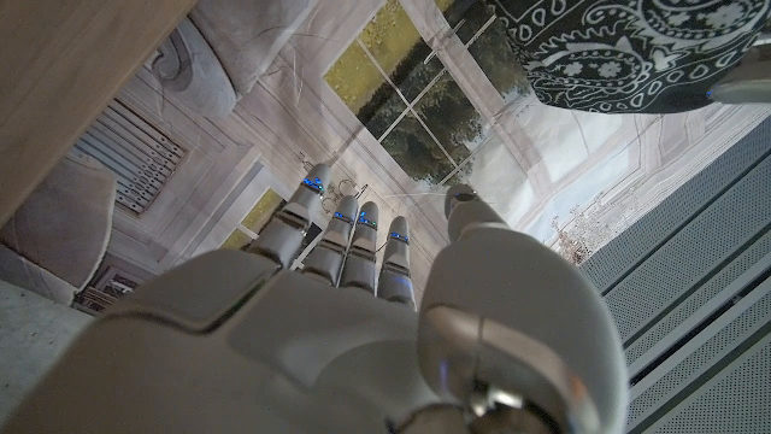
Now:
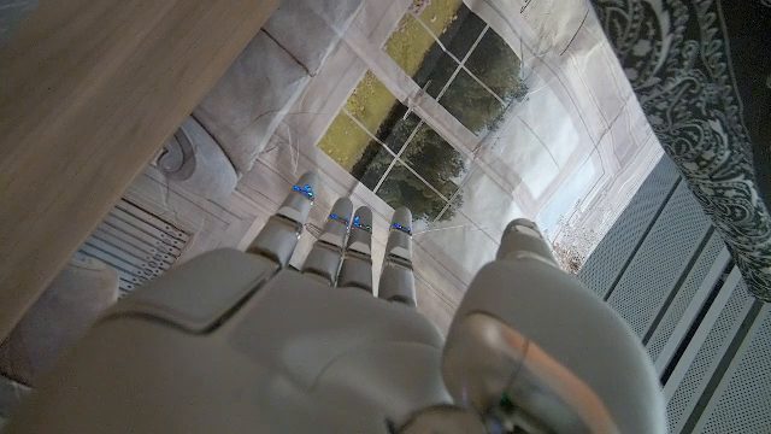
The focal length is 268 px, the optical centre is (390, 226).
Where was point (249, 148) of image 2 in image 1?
[250, 68]
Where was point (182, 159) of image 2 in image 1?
[178, 67]
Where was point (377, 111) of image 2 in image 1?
[396, 48]
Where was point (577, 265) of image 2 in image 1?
[581, 258]
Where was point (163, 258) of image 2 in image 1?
[158, 169]
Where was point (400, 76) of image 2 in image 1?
[429, 8]
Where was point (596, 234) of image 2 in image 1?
[611, 231]
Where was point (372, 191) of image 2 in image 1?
[377, 140]
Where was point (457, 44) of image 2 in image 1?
out of view
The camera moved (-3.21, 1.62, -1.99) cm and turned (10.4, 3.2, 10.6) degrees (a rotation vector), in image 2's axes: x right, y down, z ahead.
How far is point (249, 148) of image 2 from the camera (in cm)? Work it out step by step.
In image 1: (250, 68)
Lens distortion: small, but non-square pixels can throw off triangulation
Estimated depth ≈ 43.4 cm
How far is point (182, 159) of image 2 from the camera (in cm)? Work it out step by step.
In image 1: (178, 67)
Lens distortion: small, but non-square pixels can throw off triangulation
Estimated depth ≈ 40.9 cm
